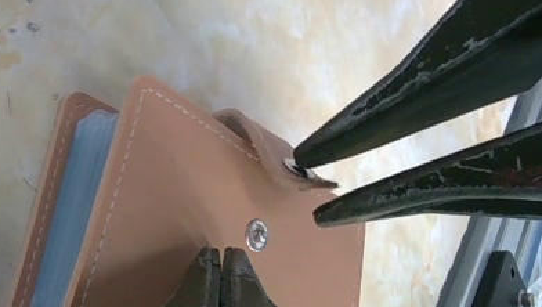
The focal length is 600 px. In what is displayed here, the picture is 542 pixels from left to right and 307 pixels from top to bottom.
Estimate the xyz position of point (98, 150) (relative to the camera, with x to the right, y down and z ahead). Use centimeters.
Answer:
(-4.3, -0.1, 14.4)

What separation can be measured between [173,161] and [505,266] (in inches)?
11.17

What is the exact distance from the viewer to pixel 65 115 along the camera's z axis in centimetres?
15.2

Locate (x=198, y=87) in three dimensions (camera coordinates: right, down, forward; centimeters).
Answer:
(-2.4, -2.1, 19.5)

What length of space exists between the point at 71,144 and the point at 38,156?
10mm

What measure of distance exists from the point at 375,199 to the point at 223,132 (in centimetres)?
4.5

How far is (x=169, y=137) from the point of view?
144 millimetres

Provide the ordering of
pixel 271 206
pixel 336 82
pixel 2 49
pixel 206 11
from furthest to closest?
pixel 336 82 > pixel 206 11 > pixel 271 206 > pixel 2 49

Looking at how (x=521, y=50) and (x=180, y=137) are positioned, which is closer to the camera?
(x=521, y=50)

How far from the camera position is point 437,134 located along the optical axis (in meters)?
0.34

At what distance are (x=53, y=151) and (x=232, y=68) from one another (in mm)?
80

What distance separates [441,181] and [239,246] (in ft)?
0.19

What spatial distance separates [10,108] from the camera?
0.14 metres

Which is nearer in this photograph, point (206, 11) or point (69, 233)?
point (69, 233)

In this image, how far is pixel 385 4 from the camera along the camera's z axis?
0.31 m

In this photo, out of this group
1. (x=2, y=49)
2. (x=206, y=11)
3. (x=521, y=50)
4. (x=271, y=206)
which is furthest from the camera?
(x=206, y=11)

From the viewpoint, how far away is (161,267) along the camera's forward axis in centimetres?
13.7

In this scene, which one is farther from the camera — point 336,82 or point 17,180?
point 336,82

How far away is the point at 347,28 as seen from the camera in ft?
0.91

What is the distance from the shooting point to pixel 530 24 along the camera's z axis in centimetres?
11.3

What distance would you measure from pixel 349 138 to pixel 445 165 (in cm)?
2.7

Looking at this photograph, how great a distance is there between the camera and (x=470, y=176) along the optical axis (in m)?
0.12

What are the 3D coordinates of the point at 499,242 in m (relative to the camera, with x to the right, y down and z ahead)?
(0.142, 0.056, 0.384)
